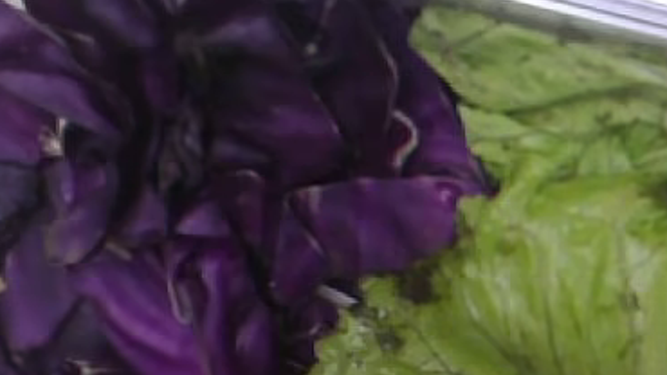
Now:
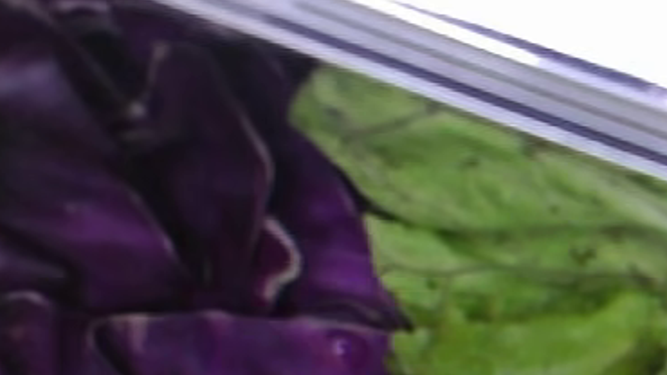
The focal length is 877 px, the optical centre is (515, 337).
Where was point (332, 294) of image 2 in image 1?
[437, 163]
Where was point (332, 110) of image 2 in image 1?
[435, 32]
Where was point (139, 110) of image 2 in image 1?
[313, 48]
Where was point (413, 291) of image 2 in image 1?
[493, 153]
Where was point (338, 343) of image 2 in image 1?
[444, 191]
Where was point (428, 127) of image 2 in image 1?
[496, 35]
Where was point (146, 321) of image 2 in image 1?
[320, 190]
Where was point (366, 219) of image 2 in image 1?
[459, 108]
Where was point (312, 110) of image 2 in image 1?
[423, 35]
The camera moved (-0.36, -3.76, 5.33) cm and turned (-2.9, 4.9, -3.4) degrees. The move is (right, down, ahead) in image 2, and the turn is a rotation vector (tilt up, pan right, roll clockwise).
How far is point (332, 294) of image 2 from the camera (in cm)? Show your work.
Same point in image 1: (437, 163)
Lens distortion: small
Without the rotation = (437, 163) rotated by (2.9, -4.9, 3.4) degrees = (371, 107)
Parallax in y = 107 - 294 = -187 px
Pixels from centre = 107 - 337 = -230 px
Depth = (focal length × move down - pixels from centre × move ahead) / parallax = (877 × (-3.76) - (-230) × 5.33) / (-187) = (-3297.52 - (-1225.9)) / (-187) = -2071.62 / (-187) = 11.1 cm
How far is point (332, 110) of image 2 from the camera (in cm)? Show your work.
Same point in image 1: (435, 32)
Lens distortion: small
Without the rotation = (435, 32) rotated by (2.9, -4.9, 3.4) degrees = (377, -29)
Parallax in y = -29 - 110 = -139 px
Pixels from centre = -29 - 337 = -366 px
Depth = (focal length × move down - pixels from centre × move ahead) / parallax = (877 × (-3.76) - (-366) × 5.33) / (-139) = (-3297.52 - (-1950.78)) / (-139) = -1346.74 / (-139) = 9.7 cm
